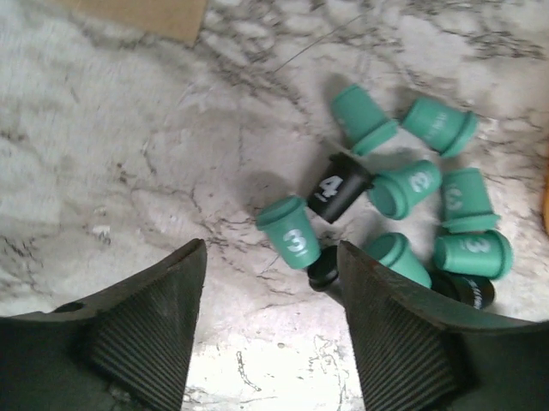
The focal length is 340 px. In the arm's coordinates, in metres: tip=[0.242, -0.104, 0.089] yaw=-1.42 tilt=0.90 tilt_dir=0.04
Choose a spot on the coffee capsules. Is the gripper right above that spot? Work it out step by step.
Coffee capsules: pixel (412, 189)
Spot straight below the gripper: (248, 234)
Gap right in the picture ≈ 0.104 m
Gap up in the picture ≈ 0.031 m
Picture right, in the arm's axes = (cos(yaw), sin(yaw)) = (cos(-1.42), sin(-1.42)) = (0.150, -0.989)
Picture up, in the arm's axes = (-sin(yaw), cos(yaw)) = (0.989, 0.150)
Move = gap right * picture right + gap up * picture up = 0.104 * (0.150, -0.989) + 0.031 * (0.989, 0.150) = (0.046, -0.098) m
New position = tip + move = (0.242, -0.104) + (0.046, -0.098) = (0.288, -0.202) m
Distance to move = sqrt(0.046^2 + (-0.098)^2) = 0.108 m
Lined up (within 0.02 m)? 0.108 >= 0.02, so no
